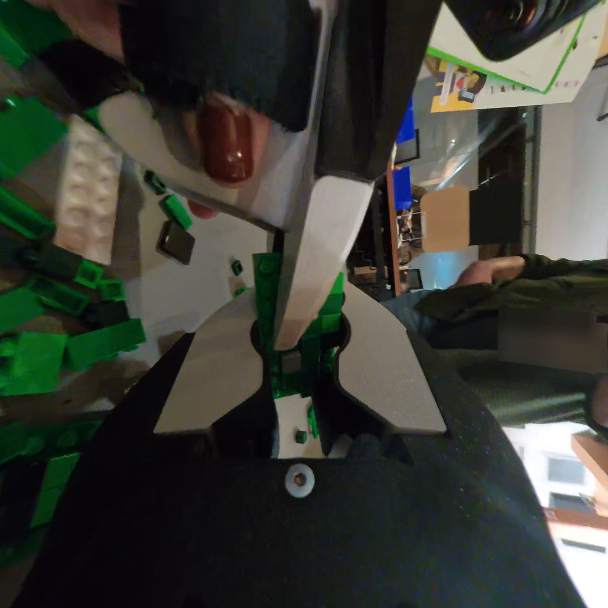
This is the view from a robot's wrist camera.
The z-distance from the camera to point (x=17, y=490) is 66mm.
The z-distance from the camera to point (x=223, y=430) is 64mm.
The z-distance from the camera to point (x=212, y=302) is 148mm.
